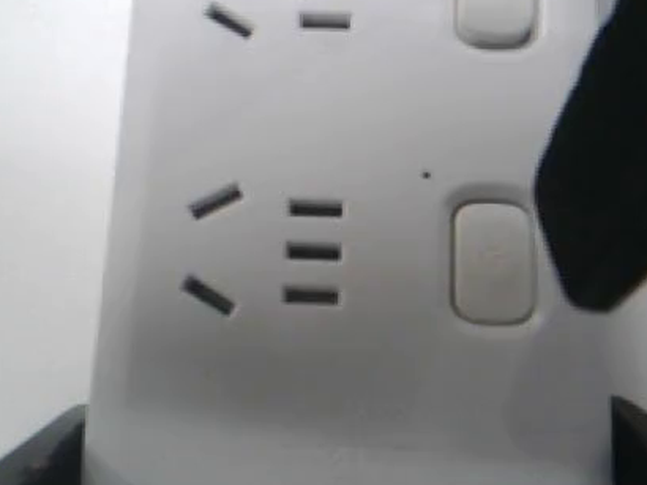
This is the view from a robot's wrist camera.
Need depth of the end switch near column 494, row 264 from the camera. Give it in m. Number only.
0.103
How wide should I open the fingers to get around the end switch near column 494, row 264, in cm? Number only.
1.1
